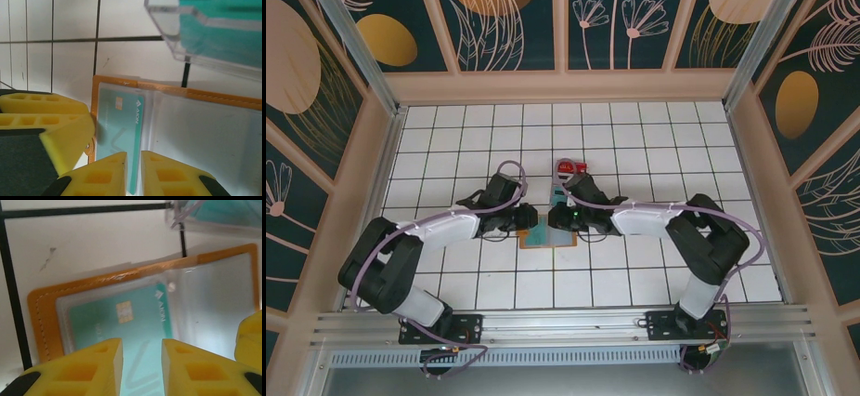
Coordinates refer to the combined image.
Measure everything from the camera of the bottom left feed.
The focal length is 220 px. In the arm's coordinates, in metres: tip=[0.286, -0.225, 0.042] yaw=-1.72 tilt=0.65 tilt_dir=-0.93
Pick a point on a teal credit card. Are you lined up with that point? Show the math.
Teal credit card: pixel (124, 317)
Where the gripper would land if lowered straight down: (115, 330)
Error right in the image ≈ 0.005 m
Error up in the image ≈ 0.006 m
Image right, in the arm's axes = (cos(yaw), sin(yaw)) = (cos(-1.72), sin(-1.72)) = (-0.149, -0.989)
Image up, in the arm's axes = (-sin(yaw), cos(yaw)) = (0.989, -0.149)
Move = error right × image right + error up × image up = 0.005 × (-0.149, -0.989) + 0.006 × (0.989, -0.149) = (0.005, -0.006) m
Target = tip + move = (0.286, -0.225) + (0.005, -0.006) = (0.291, -0.231) m
Distance to move = √(0.005² + (-0.006)²) = 0.008 m
Lined up (within 0.02 m)? 0.008 < 0.02, so yes
